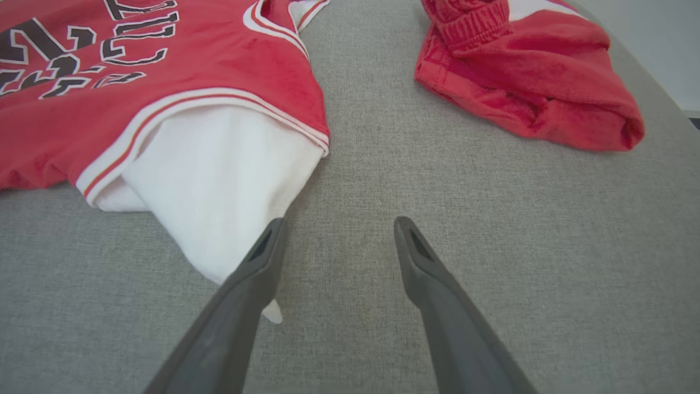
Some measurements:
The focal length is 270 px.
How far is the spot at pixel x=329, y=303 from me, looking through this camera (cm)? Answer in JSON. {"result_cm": 12.6}
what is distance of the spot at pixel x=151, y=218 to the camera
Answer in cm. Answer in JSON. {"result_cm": 14.3}
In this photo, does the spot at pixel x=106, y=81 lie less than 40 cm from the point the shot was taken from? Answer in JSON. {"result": true}
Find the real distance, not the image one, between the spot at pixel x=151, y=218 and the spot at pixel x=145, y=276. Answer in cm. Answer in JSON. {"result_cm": 3.1}
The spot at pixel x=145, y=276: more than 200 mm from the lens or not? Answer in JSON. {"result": false}
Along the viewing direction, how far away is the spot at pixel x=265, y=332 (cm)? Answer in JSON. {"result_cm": 12.0}
